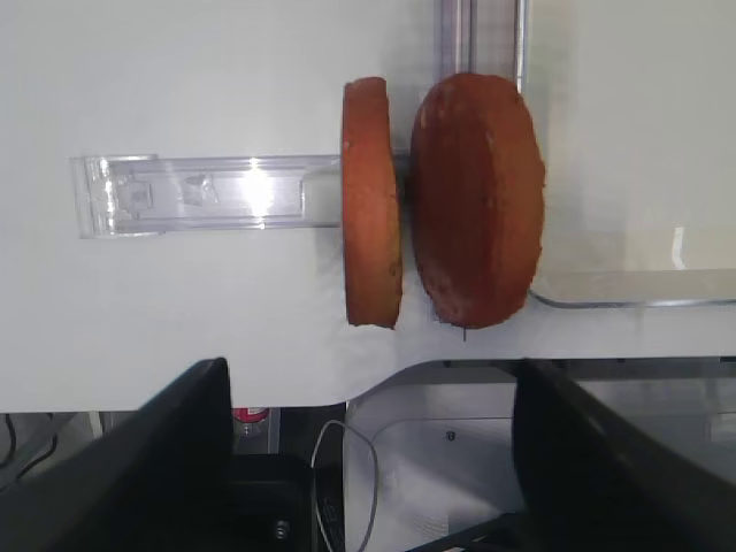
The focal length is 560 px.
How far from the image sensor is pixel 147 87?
10.19 inches

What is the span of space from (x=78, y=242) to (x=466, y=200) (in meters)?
0.192

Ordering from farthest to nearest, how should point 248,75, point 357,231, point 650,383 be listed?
1. point 650,383
2. point 248,75
3. point 357,231

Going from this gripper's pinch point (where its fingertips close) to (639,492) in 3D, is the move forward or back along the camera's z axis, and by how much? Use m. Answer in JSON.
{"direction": "back", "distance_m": 0.050}

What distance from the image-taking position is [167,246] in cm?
27.5

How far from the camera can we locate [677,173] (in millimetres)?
268

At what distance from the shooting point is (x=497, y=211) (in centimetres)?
17.4

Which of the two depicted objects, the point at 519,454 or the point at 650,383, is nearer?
the point at 519,454

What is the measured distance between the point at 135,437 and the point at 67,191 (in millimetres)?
221

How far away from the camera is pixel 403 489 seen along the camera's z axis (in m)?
0.568

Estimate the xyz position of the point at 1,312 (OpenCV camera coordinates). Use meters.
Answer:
(-0.183, 0.030, 0.283)

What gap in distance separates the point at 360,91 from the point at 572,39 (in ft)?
0.407

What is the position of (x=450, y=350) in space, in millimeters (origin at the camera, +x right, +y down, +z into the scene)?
(41, 51, 289)

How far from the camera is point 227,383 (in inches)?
4.70

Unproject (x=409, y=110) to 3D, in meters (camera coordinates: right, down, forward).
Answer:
(0.019, -0.065, 0.262)

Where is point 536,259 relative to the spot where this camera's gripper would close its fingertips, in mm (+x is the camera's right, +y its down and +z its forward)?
(53, -25, 61)

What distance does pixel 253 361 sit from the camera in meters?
0.288

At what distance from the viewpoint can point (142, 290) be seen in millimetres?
279

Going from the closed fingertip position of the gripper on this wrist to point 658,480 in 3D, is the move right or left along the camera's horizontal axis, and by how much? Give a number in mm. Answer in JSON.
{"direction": "right", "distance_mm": 36}

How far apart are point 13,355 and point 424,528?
440 millimetres

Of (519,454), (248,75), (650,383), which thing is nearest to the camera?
(519,454)

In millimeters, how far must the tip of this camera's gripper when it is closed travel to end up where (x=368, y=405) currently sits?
444

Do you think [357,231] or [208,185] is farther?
[208,185]

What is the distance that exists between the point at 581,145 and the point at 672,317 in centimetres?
10.0

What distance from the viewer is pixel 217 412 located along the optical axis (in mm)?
111

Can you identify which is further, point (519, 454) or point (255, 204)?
point (255, 204)

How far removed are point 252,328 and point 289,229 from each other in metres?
0.055
